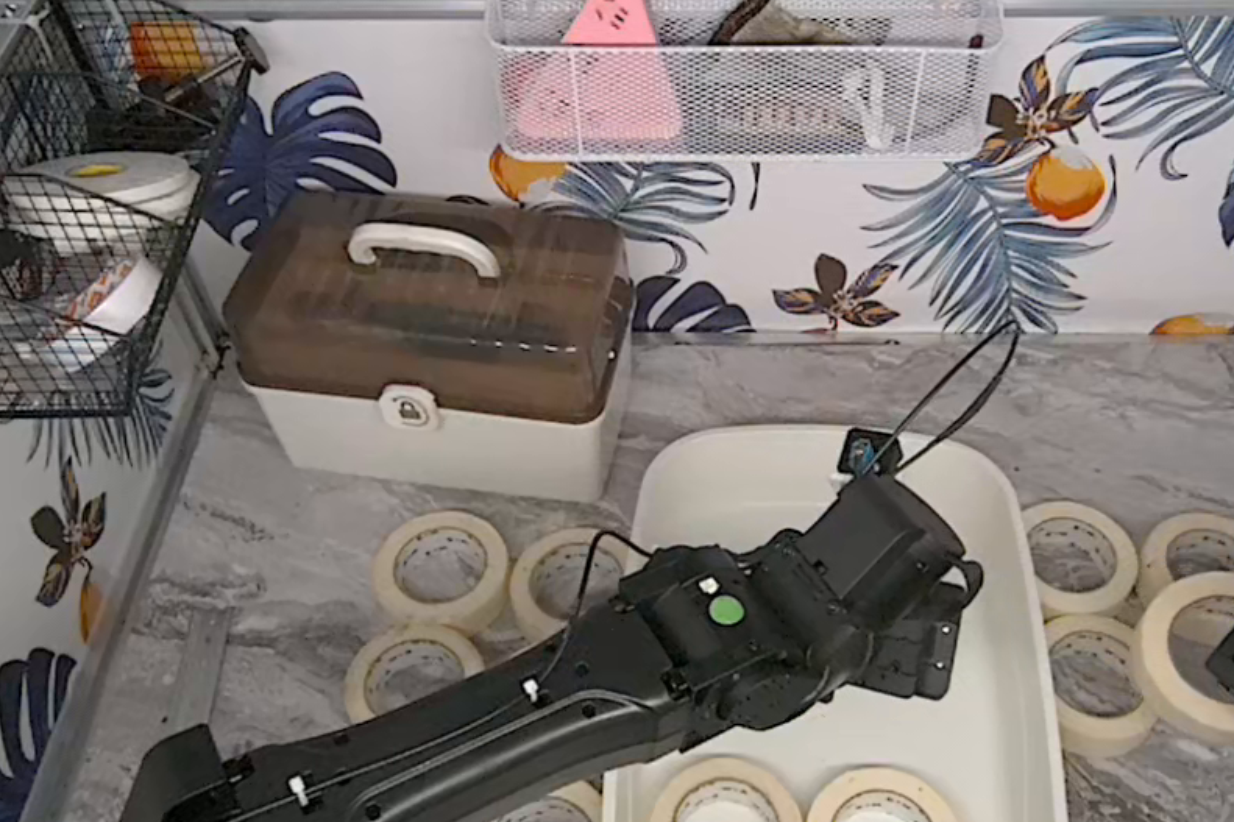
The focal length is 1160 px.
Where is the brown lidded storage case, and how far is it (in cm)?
(482, 350), 100.9 cm
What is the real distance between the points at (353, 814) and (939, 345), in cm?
94.7
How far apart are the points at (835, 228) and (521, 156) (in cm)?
35.8
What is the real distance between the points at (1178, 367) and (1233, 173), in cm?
20.7
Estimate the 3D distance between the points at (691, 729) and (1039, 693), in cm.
45.4
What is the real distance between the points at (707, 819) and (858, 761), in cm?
13.1
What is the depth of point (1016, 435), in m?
1.162
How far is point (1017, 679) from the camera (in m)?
0.937
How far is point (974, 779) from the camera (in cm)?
91.5
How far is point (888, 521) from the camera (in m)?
0.543
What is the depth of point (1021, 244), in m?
1.174
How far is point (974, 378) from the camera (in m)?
1.210
